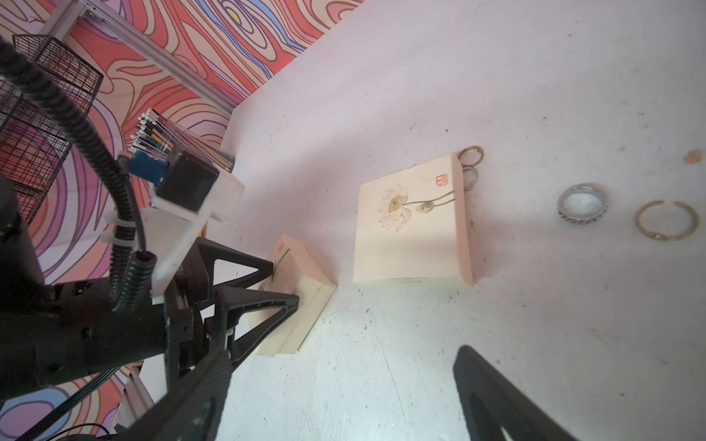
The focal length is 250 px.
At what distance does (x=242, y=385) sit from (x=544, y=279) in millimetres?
337

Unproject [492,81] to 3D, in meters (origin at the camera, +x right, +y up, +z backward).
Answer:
(0.145, 0.123, -0.236)

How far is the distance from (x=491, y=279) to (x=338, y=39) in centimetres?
49.2

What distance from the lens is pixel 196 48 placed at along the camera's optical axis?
0.656 meters

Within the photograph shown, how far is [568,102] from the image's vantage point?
18.8cm

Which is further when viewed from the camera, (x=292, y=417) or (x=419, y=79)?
(x=419, y=79)

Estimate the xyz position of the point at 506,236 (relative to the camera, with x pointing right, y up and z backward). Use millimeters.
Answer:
(122, -12, -183)

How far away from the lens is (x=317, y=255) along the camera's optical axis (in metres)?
0.306

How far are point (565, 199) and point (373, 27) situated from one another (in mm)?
396

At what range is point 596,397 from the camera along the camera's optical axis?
0.131 metres

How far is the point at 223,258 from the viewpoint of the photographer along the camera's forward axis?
0.804 ft

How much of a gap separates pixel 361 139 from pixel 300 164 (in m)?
0.121

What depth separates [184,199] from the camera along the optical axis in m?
0.160

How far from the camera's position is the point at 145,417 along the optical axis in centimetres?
6.4

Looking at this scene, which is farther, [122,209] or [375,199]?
[375,199]

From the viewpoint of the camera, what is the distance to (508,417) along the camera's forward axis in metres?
0.067

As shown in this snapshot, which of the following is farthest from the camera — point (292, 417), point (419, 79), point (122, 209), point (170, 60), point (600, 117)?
point (170, 60)
